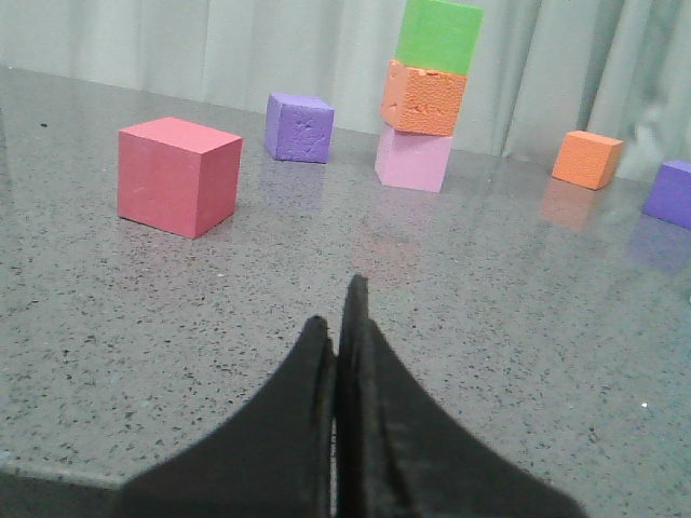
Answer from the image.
| the point at (658, 479) observed depth | 22.6 cm. |
| the point at (173, 21) vs the point at (505, 464) farther | The point at (173, 21). |
| the point at (661, 498) depth (from camera) | 21.7 cm. |
| farthest of the point at (323, 48) and the point at (249, 213) | The point at (323, 48). |
| the point at (320, 80) camera distance | 75.0 cm. |
| distance between the point at (658, 479) and the point at (173, 21) | 73.7 cm. |
